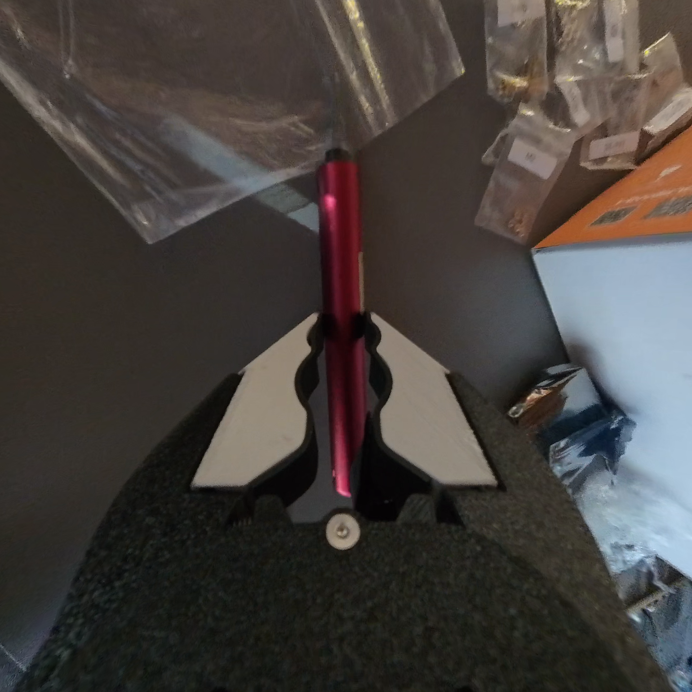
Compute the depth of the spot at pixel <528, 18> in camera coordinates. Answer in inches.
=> 5.7 in
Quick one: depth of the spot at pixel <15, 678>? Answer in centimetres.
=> 15.1 cm
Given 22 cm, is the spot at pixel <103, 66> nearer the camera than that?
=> Yes
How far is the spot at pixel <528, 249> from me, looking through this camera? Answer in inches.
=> 7.2 in
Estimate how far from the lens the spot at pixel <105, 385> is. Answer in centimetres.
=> 13.4 cm
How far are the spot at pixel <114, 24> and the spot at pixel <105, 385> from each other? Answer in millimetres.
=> 142 mm
